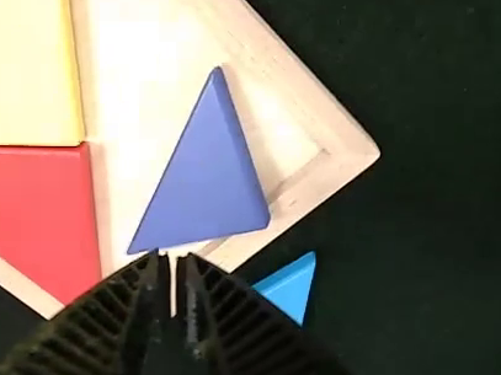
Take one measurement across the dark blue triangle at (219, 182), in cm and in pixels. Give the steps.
True size ≈ 3.3 cm
Edge pixels: (170, 159), (267, 205)
Size in the image = √((267 - 170)² + (205 - 159)²) = 107 px
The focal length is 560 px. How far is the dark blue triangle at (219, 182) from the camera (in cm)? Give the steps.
Distance from the camera = focal length × true size / size in the image = 560 × 3.3 / 107 = 17.3 cm
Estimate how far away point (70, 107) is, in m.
0.160
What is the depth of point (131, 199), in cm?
17.5
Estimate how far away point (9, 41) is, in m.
0.152
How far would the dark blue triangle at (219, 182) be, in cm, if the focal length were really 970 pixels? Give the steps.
Distance from the camera = focal length × true size / size in the image = 970 × 3.3 / 107 = 29.9 cm
